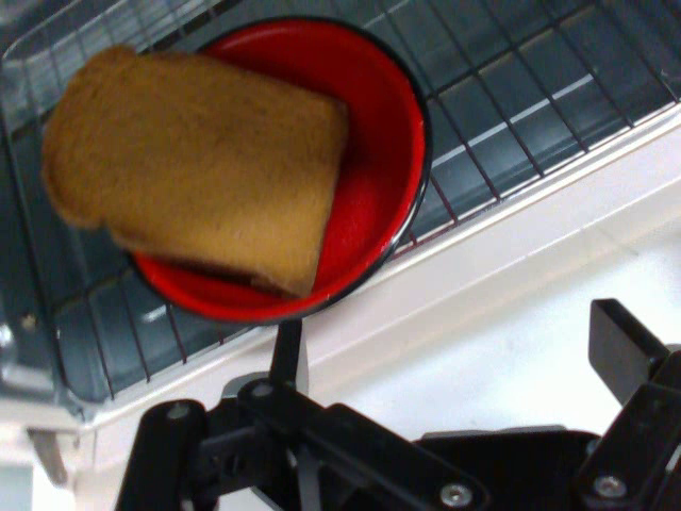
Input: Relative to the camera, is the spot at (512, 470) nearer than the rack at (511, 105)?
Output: yes
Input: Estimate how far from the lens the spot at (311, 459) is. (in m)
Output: 0.118 meters
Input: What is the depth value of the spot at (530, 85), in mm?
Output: 359 millimeters
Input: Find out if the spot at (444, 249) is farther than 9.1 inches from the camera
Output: yes
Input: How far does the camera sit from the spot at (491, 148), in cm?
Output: 35.2 centimeters
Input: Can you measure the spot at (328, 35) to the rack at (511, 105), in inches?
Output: 4.4 inches
